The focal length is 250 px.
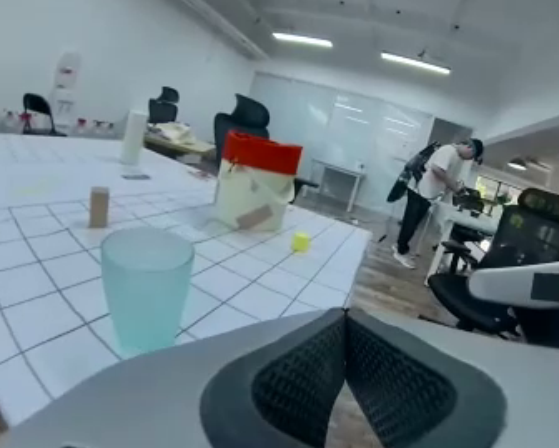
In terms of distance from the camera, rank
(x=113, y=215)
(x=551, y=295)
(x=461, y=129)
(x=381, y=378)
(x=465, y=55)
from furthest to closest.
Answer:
1. (x=461, y=129)
2. (x=465, y=55)
3. (x=113, y=215)
4. (x=551, y=295)
5. (x=381, y=378)

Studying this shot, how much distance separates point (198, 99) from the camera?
15.880ft

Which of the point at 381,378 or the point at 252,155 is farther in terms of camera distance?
the point at 252,155

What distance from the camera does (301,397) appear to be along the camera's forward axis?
8.1cm

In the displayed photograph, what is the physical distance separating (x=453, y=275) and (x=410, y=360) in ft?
5.448

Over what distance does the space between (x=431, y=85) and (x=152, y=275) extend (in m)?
5.942

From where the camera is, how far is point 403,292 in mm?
1985

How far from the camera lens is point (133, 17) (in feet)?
9.733

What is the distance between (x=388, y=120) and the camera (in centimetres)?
469.5

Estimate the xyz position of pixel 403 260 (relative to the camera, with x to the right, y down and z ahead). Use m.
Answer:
(1.355, 0.445, 2.589)

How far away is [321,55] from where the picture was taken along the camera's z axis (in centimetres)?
503.9

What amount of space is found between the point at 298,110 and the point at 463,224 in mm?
4548

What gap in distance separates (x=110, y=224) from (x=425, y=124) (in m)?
5.548

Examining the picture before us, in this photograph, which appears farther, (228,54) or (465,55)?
(228,54)

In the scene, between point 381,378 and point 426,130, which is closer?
point 381,378

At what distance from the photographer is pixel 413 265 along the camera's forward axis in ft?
8.293

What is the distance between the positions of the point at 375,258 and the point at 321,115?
3871 mm

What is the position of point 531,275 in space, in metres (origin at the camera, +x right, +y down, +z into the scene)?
(0.172, 0.045, 0.122)

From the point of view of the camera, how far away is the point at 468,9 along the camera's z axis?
7.425 feet

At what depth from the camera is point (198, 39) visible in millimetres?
4172

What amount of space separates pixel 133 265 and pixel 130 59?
4.576m

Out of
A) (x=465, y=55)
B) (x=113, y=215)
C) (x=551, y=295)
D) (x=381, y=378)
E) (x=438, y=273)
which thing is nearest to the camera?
(x=381, y=378)

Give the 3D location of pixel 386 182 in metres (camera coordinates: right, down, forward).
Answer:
(2.223, -0.847, 4.871)
